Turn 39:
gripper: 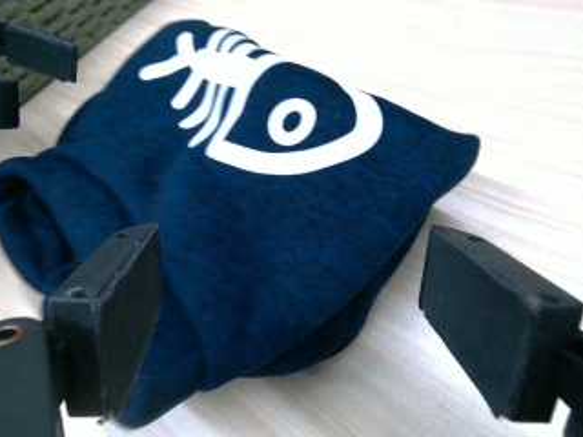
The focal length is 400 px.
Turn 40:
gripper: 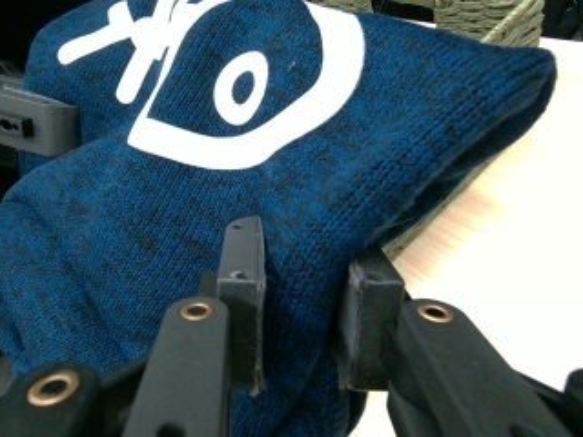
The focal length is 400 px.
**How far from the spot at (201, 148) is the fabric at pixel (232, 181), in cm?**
1.8 centimetres

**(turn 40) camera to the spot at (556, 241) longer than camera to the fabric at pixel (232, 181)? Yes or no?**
yes

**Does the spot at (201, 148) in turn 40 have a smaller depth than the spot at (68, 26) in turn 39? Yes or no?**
yes

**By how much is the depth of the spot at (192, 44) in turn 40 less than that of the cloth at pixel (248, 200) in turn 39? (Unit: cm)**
3.0 centimetres

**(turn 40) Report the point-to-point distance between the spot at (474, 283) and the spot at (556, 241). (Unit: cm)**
6.5 centimetres

